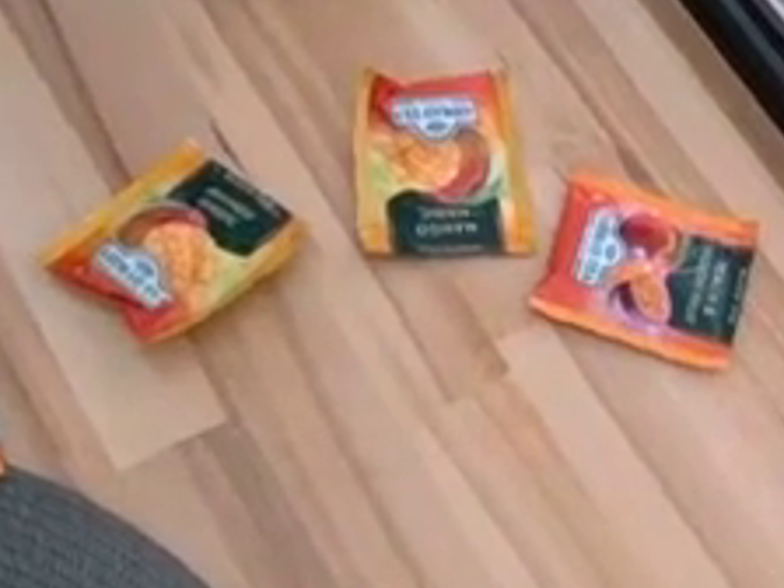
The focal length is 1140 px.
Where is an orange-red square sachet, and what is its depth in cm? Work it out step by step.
Pixel: (649, 271)
Edge pixels: (555, 244), (743, 300)
Size in the image = √((743 - 555)² + (300 - 244)²) = 196 px
True size ≈ 7.4 cm
Depth = focal length × true size / size in the image = 1140 × 7.4 / 196 = 43.0 cm
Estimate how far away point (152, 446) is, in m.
0.385
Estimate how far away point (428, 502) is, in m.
0.390
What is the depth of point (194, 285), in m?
0.397
